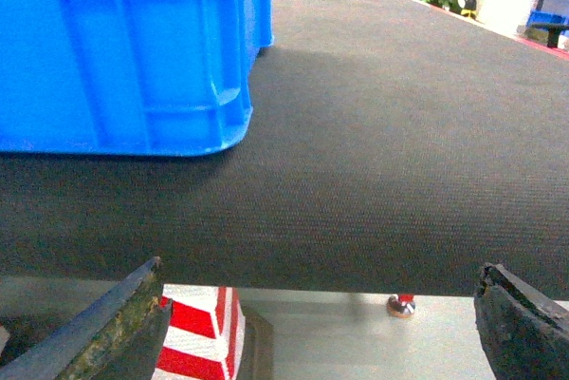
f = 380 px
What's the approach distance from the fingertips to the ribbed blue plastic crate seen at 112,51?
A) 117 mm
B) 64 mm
A
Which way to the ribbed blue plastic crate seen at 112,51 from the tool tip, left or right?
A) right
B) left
B
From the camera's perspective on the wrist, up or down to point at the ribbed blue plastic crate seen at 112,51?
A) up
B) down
A
